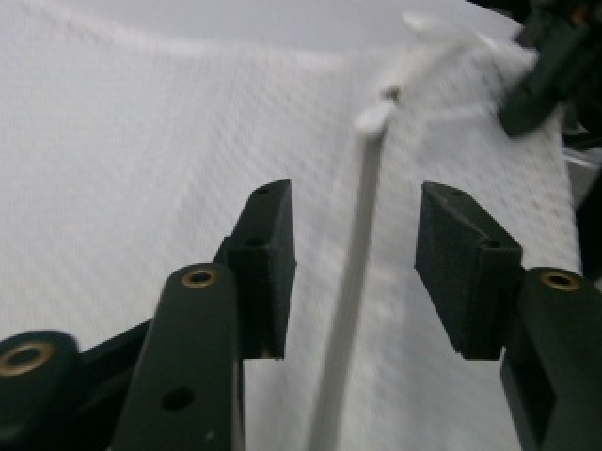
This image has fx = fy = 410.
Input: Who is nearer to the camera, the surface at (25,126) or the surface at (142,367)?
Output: the surface at (142,367)
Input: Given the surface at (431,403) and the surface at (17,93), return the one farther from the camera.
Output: the surface at (17,93)
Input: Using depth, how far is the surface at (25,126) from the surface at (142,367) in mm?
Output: approx. 191 mm
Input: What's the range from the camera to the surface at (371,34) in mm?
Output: approx. 283 mm
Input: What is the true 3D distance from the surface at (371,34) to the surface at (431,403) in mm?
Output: approx. 241 mm
